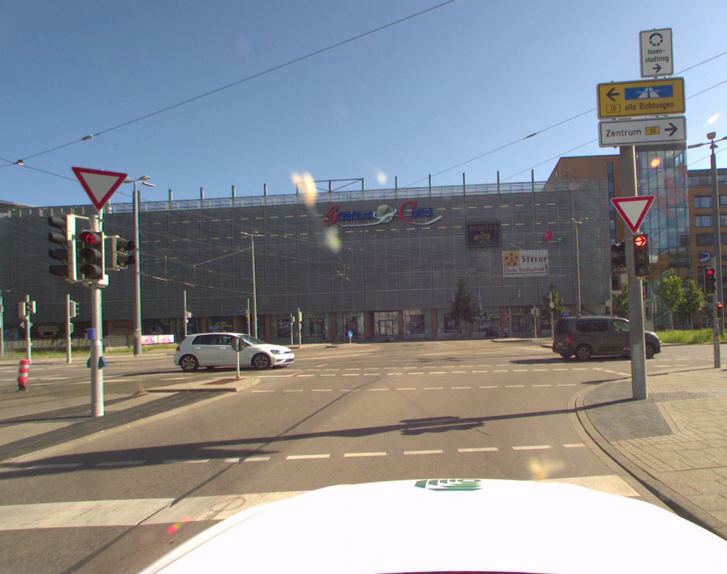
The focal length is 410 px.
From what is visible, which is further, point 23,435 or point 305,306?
point 305,306

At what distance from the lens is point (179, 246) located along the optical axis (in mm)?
73166

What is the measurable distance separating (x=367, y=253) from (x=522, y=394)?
57.4m

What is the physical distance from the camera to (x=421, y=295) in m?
62.5

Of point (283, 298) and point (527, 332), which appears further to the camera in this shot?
point (283, 298)

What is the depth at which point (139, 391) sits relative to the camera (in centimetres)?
1056

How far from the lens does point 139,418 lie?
301 inches

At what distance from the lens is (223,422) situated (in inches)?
275

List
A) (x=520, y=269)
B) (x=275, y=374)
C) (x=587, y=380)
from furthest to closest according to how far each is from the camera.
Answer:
1. (x=520, y=269)
2. (x=275, y=374)
3. (x=587, y=380)

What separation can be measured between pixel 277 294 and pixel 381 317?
54.5ft

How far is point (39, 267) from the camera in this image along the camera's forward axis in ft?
258

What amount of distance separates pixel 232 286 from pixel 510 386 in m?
65.2

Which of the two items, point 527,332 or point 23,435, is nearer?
point 23,435

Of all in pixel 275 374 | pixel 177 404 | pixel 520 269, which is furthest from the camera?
pixel 520 269

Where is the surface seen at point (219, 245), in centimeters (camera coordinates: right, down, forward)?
(-2196, -615, 7128)

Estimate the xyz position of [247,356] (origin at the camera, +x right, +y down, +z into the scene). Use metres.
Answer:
(-4.17, 2.60, 16.11)

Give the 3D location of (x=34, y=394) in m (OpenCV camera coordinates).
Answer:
(-8.04, 2.73, 11.80)

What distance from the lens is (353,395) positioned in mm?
9284

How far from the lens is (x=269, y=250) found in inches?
2719

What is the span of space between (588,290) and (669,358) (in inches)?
1882

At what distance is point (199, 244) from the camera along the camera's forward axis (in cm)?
7250

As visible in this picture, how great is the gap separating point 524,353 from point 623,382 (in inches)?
399

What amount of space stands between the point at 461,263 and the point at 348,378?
52422 millimetres
